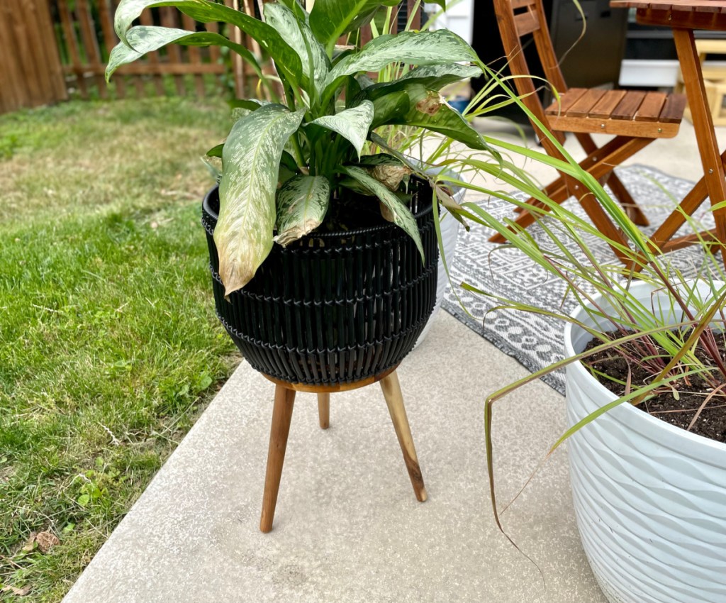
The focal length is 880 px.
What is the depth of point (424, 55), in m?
1.052
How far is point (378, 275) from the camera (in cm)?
112.5
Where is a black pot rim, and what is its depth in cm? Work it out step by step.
Position in the image: (315, 235)
Endpoints: (202, 207), (430, 211)
Size in pixels = sqrt((430 - 202)**2 + (211 - 207)**2) = 228 px
Physical size ~ 28.9 cm
Distance from the camera = focal length * physical size / size in pixels = 880 * 28.9 / 228 = 111.5 cm
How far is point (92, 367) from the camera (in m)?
1.656
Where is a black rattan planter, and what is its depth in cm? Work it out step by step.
Position in the image: (332, 300)
Endpoints: (225, 326), (434, 274)
Size in pixels = sqrt((434 - 225)**2 + (326 - 274)**2) = 215 px
Physical size ~ 28.0 cm
Distance from the camera = focal length * physical size / size in pixels = 880 * 28.0 / 215 = 114.6 cm
